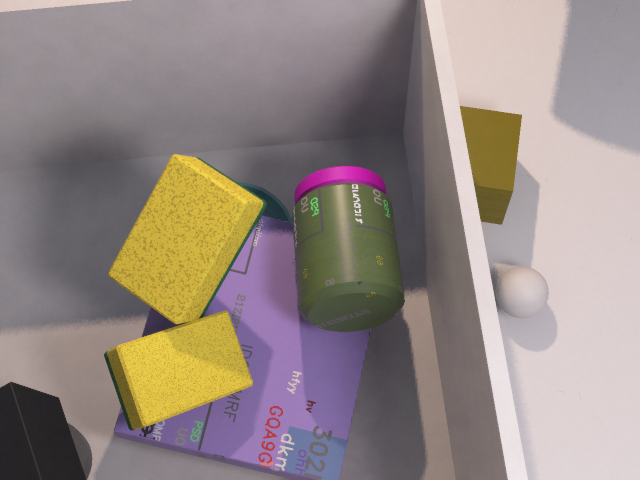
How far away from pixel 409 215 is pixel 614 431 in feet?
0.808

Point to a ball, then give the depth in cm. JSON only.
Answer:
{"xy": [522, 292], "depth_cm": 77.7}

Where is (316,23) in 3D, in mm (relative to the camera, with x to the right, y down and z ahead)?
(-3, -162, 728)

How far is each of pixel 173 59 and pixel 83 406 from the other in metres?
0.287

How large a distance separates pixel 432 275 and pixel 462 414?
0.431 feet

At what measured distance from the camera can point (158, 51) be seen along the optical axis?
74.1cm

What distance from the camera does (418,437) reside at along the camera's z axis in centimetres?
76.8

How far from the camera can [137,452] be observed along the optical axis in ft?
2.519

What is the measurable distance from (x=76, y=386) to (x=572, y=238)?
0.437 metres

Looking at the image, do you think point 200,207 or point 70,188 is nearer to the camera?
point 200,207

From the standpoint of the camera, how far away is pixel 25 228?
0.853 meters

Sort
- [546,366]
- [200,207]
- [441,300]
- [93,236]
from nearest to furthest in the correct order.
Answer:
[200,207]
[441,300]
[546,366]
[93,236]

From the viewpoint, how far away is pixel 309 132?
34.19 inches

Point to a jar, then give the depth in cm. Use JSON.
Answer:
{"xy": [346, 250], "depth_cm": 69.2}

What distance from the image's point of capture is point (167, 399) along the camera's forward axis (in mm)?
673

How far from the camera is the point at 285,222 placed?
787 mm

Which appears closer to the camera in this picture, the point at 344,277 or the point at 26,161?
the point at 344,277

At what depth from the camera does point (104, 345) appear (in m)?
0.806

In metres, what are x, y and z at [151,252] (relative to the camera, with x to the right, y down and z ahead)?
(-0.119, 0.009, 0.684)
